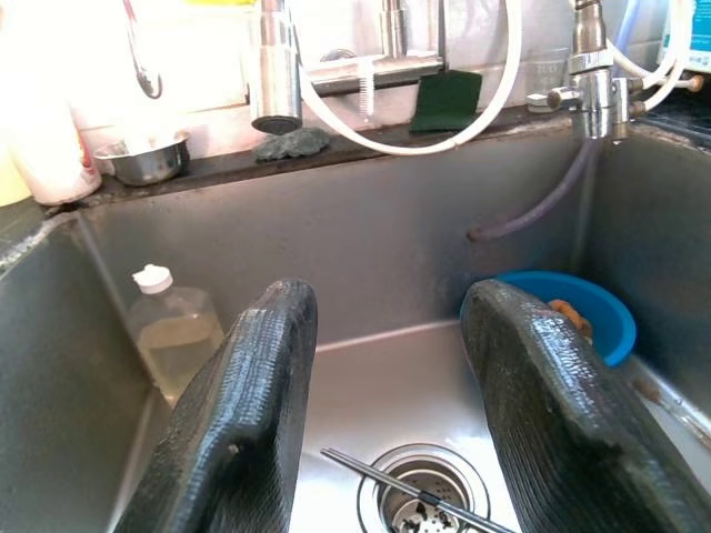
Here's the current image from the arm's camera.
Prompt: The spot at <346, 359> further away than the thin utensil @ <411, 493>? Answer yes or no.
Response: Yes.

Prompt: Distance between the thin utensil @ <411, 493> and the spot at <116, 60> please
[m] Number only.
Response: 0.471

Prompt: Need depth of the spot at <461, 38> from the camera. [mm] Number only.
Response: 435

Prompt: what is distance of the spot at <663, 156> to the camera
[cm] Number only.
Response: 37.0

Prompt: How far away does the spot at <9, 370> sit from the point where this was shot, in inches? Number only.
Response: 11.1

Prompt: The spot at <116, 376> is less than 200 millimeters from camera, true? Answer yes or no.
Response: No.

